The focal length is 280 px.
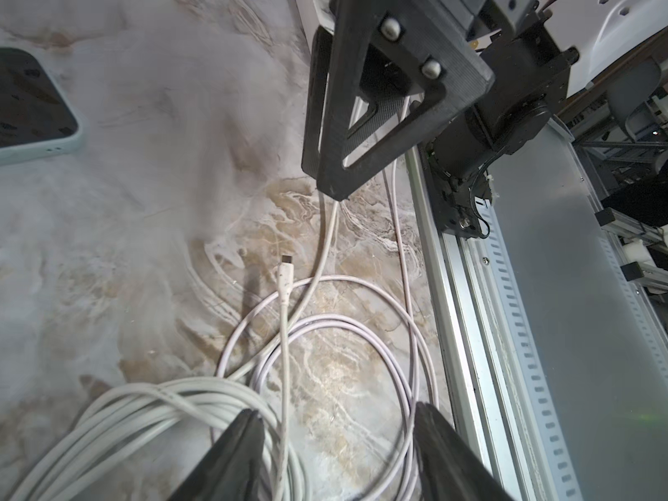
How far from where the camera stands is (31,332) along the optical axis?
0.145 meters

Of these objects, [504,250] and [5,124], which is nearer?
[5,124]

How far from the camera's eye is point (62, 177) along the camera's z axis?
180 millimetres

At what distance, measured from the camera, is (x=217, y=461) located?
68 mm

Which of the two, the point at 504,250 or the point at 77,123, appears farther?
the point at 504,250

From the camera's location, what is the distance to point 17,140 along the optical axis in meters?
0.169

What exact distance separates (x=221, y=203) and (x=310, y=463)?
0.597 feet

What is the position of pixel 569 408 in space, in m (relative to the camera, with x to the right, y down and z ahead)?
(0.269, 0.169, 0.308)

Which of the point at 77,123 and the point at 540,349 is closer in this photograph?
the point at 77,123

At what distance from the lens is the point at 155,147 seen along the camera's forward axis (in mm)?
216

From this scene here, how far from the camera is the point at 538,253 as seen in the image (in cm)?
42.0

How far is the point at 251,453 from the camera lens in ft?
0.267

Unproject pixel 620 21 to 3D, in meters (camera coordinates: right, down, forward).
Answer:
(0.225, -0.169, 0.223)

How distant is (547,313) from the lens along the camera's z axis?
365 mm

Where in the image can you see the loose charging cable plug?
[286,272]

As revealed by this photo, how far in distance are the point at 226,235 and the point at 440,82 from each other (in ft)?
0.546

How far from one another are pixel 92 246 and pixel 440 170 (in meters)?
0.345

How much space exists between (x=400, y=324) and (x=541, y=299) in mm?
253
